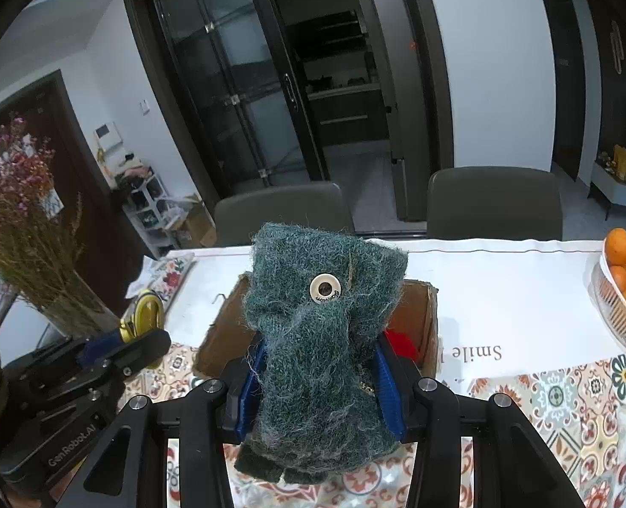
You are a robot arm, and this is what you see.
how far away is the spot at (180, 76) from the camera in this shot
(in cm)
119.8 cm
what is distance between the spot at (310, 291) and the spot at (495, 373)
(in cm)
34.4 cm
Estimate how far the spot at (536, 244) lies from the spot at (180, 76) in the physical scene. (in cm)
186.7 cm
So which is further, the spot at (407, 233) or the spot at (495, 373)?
the spot at (407, 233)
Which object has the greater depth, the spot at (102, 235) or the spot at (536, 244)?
the spot at (102, 235)
